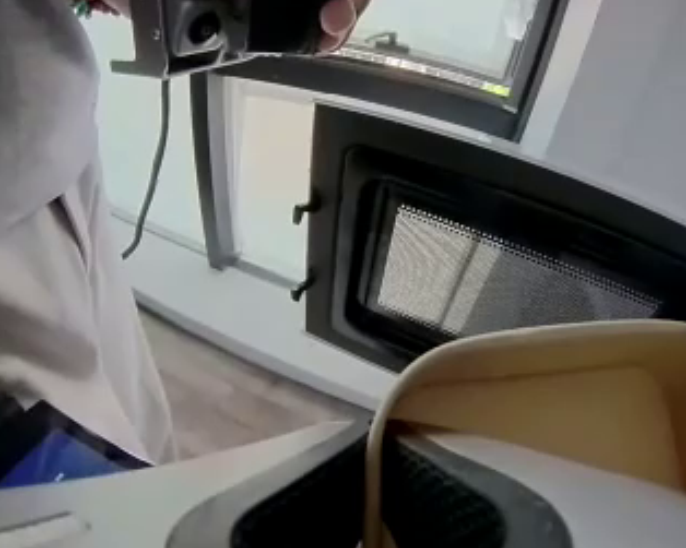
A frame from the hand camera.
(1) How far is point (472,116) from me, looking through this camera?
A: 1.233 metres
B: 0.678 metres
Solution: B
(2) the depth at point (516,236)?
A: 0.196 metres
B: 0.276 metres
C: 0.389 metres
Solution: A
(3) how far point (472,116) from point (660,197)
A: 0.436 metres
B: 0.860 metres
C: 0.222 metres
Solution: A
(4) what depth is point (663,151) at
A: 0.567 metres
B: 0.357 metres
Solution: B
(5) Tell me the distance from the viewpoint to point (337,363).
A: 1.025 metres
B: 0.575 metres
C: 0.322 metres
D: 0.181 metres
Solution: A
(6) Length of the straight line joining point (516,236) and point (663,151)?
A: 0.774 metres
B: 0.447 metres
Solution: B
